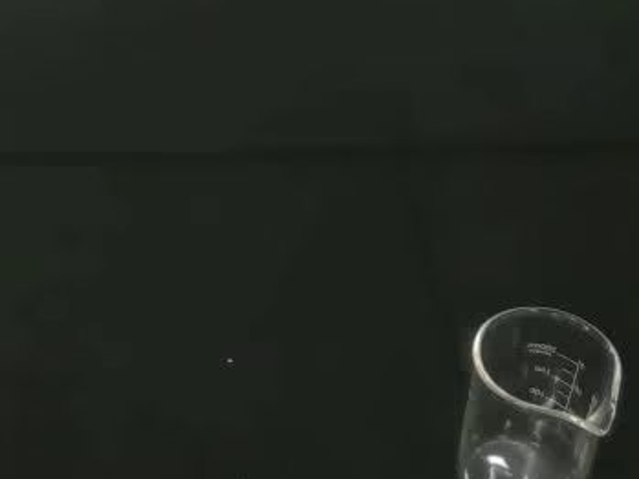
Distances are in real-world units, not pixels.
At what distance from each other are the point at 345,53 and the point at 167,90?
0.150m

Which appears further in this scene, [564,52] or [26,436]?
[564,52]

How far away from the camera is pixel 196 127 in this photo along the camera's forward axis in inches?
32.32

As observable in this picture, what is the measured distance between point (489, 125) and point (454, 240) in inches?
5.20

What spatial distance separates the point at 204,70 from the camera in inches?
34.51

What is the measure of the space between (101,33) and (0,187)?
0.204 m

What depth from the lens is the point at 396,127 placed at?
833 millimetres

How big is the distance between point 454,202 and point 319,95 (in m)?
0.150

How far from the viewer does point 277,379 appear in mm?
651

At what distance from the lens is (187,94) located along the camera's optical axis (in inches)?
33.50

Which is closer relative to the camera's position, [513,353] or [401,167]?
[513,353]

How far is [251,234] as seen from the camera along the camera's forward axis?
0.738m

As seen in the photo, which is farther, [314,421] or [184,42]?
[184,42]

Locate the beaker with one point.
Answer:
(541, 417)

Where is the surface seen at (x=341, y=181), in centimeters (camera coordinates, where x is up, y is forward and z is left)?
(4.0, 78.4, -1.5)

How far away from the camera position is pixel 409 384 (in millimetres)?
653

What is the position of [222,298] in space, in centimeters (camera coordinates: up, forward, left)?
(-3.7, 69.4, 6.0)

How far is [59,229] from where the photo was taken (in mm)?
733
